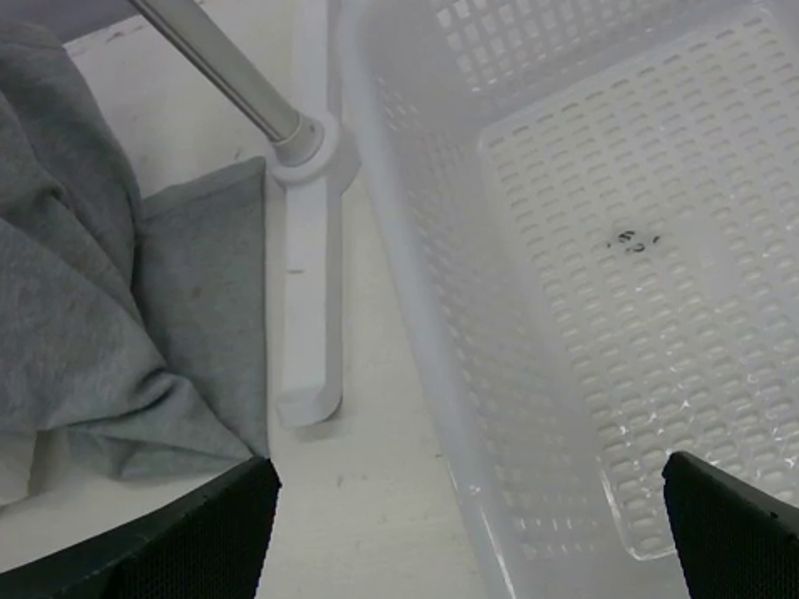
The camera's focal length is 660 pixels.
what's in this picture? A grey cloth and a translucent white plastic basket sit on a pale surface, with a white stand base and metal pole between them.
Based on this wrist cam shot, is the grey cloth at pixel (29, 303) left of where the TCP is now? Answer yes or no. Yes
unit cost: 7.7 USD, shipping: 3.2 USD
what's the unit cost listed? The unit cost is 7.7 USD.
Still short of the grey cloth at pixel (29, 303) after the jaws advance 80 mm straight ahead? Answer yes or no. Yes
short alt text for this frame Grey cloth beside a translucent plastic basket
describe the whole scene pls A wrist camera looks down at a pale, slightly marked surface, with dark gripper fingers showing at the bottom corners. Crumpled grey fabric lies on the left, and a translucent perforated basket takes up the right. Between them is a white bar-shaped base with a metal pole rising from it.
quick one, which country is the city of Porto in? Porto is in Portugal.
